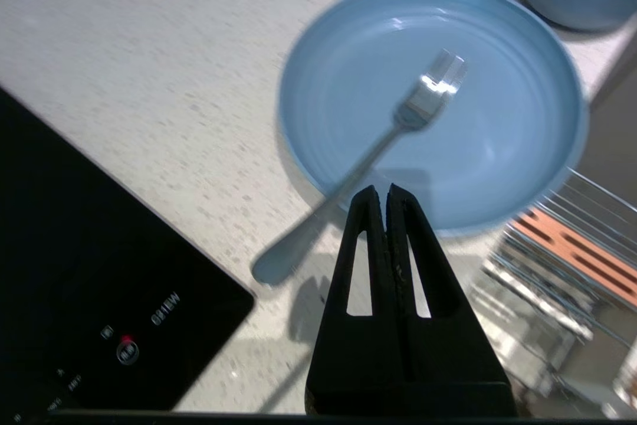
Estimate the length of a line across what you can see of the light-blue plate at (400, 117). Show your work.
Physical size ≈ 18.6 cm
Edge pixels: (280, 117), (587, 117)
Size in the image = 587 - 280 = 307 px
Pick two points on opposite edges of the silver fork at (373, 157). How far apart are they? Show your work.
Physical size ≈ 20.1 cm
Edge pixels: (262, 282), (461, 59)
Size in the image = √((461 - 262)² + (282 - 59)²) = 299 px
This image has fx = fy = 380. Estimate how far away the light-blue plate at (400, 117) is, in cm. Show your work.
Distance = focal length × physical size / size in the image = 380 × 18.6 / 307 = 23.0 cm
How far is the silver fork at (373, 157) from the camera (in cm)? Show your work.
Distance = focal length × physical size / size in the image = 380 × 20.1 / 299 = 25.5 cm
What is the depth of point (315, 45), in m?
0.26
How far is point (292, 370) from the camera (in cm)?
21.6
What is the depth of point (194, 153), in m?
0.26
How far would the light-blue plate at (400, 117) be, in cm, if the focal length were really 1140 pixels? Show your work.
Distance = focal length × physical size / size in the image = 1140 × 18.6 / 307 = 69.1 cm
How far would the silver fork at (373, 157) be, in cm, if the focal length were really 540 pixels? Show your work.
Distance = focal length × physical size / size in the image = 540 × 20.1 / 299 = 36.3 cm
